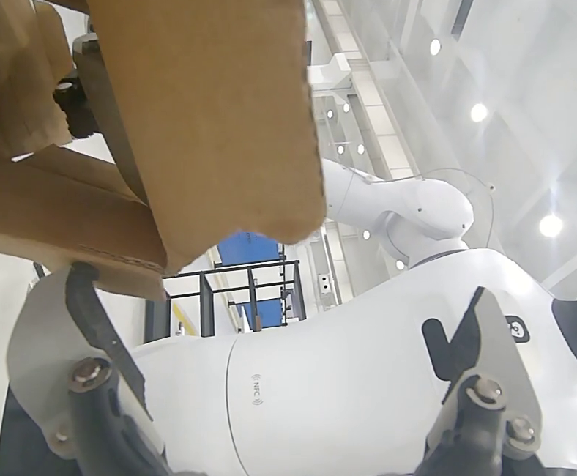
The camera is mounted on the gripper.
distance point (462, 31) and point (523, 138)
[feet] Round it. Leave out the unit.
6
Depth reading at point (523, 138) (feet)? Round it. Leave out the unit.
14
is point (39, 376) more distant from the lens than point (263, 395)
no
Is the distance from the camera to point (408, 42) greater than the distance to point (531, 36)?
yes
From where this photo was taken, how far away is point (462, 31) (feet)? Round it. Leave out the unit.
17
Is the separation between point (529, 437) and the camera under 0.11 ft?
no
